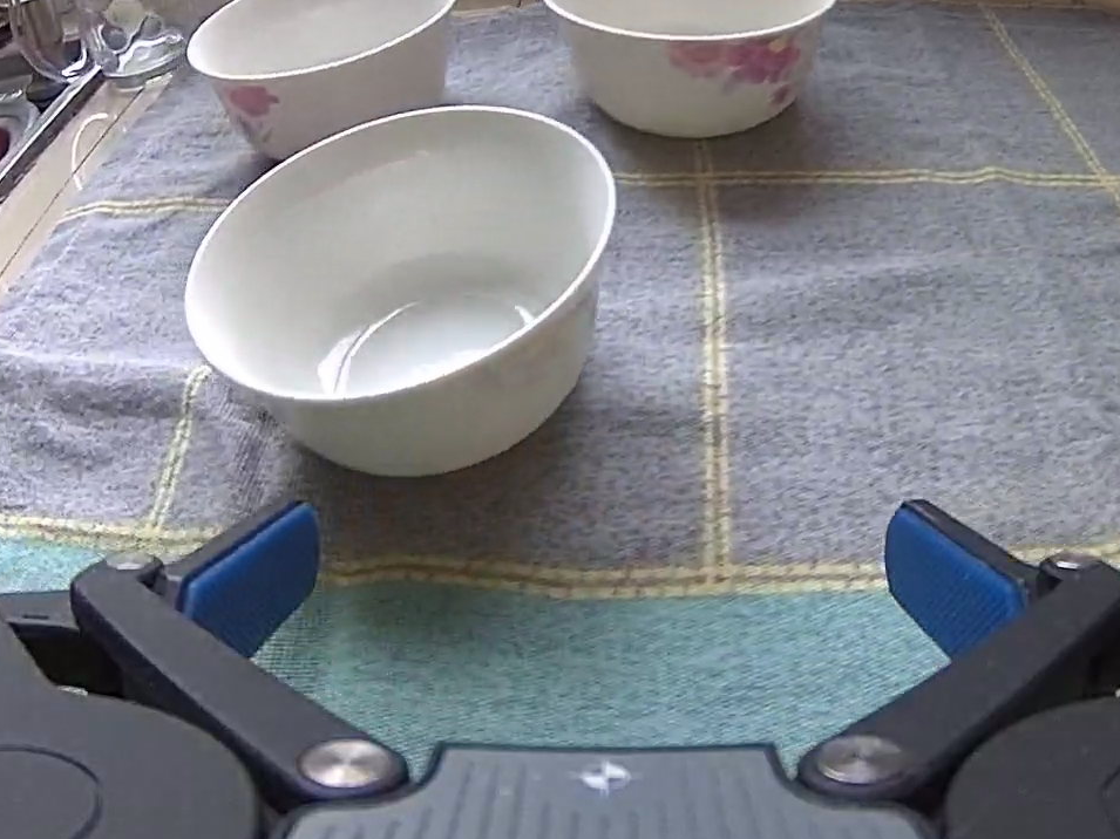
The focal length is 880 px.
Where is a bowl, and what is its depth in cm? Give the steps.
Position in the image: (707, 65)
Endpoints: (564, 33), (818, 33)
Span in the image = 818 - 564 = 254 px
Physical span: about 8.9 cm
Depth = focal length * physical span / span in the image = 880 * 8.9 / 254 = 30.8 cm
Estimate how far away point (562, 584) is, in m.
0.208
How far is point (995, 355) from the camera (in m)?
0.251
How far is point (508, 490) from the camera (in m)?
0.229
